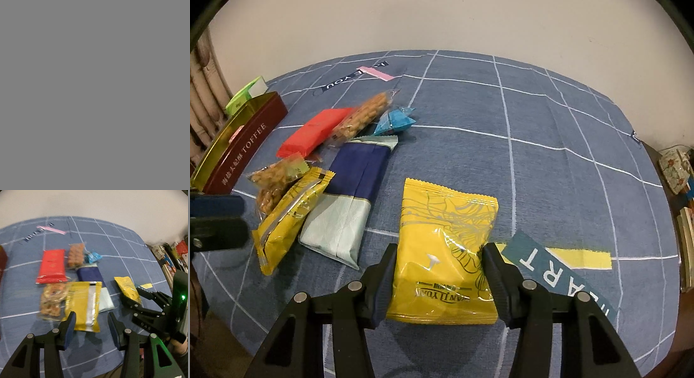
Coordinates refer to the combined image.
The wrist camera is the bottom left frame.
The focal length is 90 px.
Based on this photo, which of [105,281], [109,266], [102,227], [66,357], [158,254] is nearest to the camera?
[66,357]

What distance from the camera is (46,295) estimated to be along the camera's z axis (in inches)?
5.74

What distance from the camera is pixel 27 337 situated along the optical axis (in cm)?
5.1

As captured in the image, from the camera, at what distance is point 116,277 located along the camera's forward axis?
0.730 ft

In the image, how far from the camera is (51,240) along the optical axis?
0.232m

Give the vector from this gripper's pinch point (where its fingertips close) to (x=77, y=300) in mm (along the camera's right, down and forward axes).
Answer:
(-26, -13, 29)

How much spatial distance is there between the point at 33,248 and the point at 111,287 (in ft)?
0.824

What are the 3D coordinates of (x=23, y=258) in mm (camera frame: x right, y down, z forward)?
(-186, -71, 177)

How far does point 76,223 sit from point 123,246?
0.225 meters

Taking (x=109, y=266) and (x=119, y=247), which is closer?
(x=109, y=266)

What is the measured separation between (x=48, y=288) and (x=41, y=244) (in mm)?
162

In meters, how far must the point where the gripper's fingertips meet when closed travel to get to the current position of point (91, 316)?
0.015

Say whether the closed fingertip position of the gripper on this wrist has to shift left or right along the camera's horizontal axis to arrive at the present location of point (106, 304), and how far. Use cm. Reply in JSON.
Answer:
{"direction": "right", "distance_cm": 3.0}

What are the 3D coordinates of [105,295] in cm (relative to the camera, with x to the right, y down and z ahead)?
(2.5, 2.5, 19.3)

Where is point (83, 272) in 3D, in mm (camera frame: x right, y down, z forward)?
(-23, -27, 200)

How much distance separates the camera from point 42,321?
0.139 metres

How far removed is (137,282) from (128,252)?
0.149 meters

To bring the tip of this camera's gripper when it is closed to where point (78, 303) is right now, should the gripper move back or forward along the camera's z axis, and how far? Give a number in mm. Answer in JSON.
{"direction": "forward", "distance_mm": 26}

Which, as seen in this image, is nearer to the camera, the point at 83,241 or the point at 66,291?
the point at 66,291

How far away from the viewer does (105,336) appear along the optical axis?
0.165 metres

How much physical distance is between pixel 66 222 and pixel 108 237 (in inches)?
7.73

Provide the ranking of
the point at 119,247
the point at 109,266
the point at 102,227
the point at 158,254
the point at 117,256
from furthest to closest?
the point at 158,254, the point at 102,227, the point at 119,247, the point at 117,256, the point at 109,266

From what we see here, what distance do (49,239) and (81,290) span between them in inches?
8.05

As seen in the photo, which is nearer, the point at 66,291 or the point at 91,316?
the point at 91,316

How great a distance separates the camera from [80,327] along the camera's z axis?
0.134 m

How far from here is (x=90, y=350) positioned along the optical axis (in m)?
0.142

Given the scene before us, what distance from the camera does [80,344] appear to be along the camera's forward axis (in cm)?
14.2
